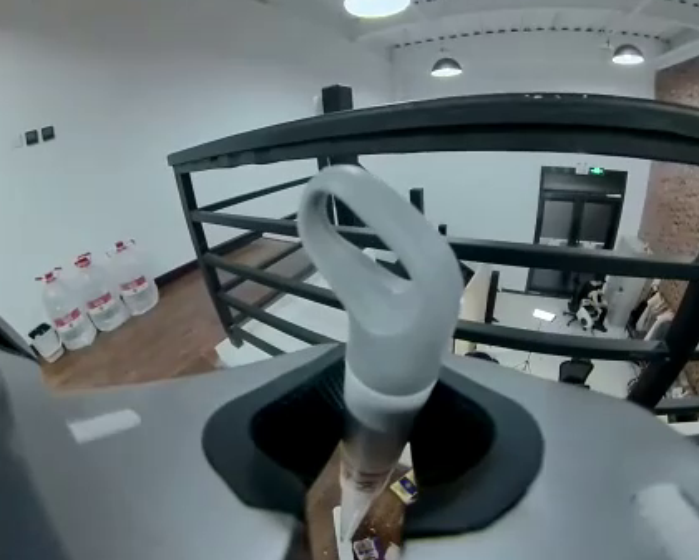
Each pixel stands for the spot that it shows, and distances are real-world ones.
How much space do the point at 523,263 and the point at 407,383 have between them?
364mm

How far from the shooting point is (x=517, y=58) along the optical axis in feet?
9.600

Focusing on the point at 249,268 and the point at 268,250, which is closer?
the point at 249,268

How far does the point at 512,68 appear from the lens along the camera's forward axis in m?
3.088

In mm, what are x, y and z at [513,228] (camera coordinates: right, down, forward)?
(3702, -1030, 4865)

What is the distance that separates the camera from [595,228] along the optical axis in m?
3.971

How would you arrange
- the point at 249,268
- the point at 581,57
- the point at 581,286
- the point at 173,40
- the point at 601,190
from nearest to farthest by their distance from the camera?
the point at 249,268 < the point at 173,40 < the point at 581,57 < the point at 601,190 < the point at 581,286

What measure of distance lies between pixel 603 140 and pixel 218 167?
0.847m

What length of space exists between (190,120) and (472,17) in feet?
15.255

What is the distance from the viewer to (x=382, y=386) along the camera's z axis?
7.9 centimetres

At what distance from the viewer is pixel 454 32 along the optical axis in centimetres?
304.5

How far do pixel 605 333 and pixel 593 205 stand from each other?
2.763 meters

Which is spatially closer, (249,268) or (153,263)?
(249,268)

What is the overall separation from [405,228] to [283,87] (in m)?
3.246

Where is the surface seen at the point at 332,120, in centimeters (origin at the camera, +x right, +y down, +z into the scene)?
(-3.4, -26.5, 36.7)

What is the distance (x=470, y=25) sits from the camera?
8.909 ft

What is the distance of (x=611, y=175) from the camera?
3237mm

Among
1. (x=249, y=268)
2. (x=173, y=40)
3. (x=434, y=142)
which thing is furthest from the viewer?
(x=173, y=40)

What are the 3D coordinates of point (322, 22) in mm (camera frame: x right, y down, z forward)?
(-493, -3465, 2337)

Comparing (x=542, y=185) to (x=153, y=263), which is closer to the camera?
(x=153, y=263)

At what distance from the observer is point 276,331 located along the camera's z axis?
1.294m

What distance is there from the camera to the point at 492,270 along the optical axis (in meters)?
4.590

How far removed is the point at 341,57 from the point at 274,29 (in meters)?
1.352
